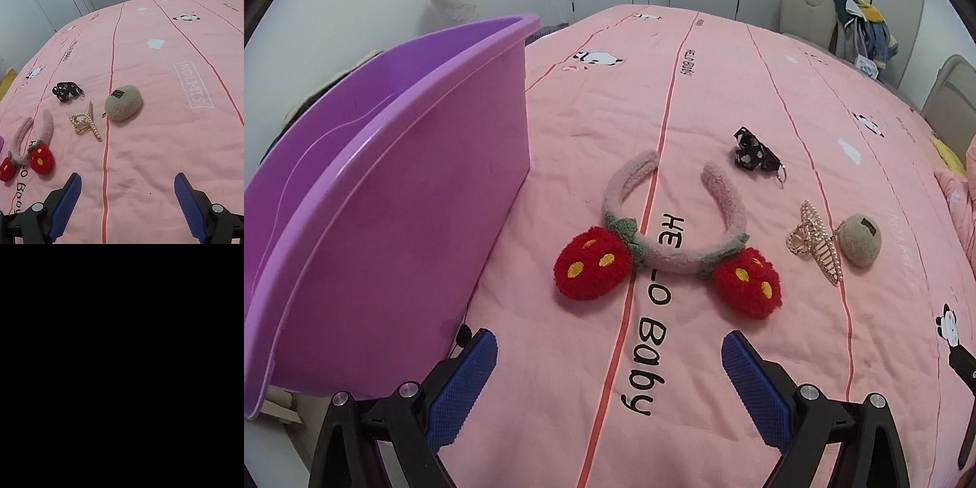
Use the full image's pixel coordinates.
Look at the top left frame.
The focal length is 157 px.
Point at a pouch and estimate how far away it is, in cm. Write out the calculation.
Pixel: (124, 105)
Endpoints: (105, 113), (140, 92)
Size in the image = sqrt((140 - 105)**2 + (113 - 92)**2) = 41 px
Actual size ~ 7.4 cm
Depth = focal length * actual size / size in the image = 157 * 7.4 / 41 = 28.3 cm
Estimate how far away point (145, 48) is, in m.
0.424
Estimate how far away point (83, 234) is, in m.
0.204
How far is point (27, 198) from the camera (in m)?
0.268
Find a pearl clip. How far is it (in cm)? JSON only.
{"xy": [84, 123], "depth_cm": 31.6}
